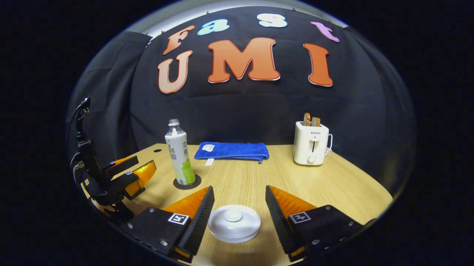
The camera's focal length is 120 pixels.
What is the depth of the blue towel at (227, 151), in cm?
60.0
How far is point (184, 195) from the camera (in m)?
0.278
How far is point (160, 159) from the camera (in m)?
0.527
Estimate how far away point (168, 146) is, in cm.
29.6
